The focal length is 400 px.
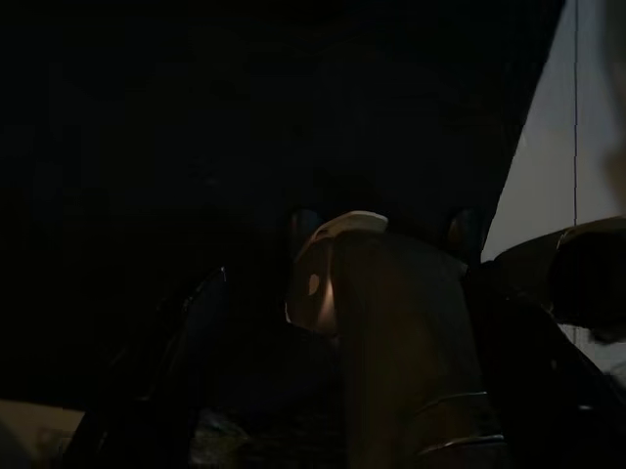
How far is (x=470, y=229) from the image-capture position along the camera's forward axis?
0.632 m

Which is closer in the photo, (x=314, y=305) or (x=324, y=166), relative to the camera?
(x=314, y=305)

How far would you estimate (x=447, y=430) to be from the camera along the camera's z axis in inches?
4.10

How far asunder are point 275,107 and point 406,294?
0.477 meters

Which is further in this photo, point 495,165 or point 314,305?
point 495,165

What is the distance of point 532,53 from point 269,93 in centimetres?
48.4

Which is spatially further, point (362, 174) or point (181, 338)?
point (362, 174)

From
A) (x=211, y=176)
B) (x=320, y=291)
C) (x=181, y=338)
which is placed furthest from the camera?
(x=211, y=176)

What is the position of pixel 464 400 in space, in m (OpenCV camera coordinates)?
(0.041, 0.048, 0.110)

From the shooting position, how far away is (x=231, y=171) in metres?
0.576

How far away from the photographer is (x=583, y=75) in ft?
2.362

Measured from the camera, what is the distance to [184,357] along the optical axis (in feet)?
0.255

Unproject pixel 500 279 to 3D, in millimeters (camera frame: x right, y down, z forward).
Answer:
(45, 12, 97)

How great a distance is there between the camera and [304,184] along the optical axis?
60.1 centimetres

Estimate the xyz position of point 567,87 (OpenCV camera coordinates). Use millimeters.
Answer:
(447, -257, 697)

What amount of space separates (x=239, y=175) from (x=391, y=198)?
0.800 feet

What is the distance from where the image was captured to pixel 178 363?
7.5cm

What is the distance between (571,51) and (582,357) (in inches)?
31.83

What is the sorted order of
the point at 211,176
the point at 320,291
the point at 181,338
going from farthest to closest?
the point at 211,176 > the point at 320,291 > the point at 181,338

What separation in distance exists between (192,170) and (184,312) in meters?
0.517

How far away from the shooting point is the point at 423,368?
0.407 ft

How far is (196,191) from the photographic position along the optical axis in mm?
569

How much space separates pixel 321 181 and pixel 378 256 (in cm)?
41.2
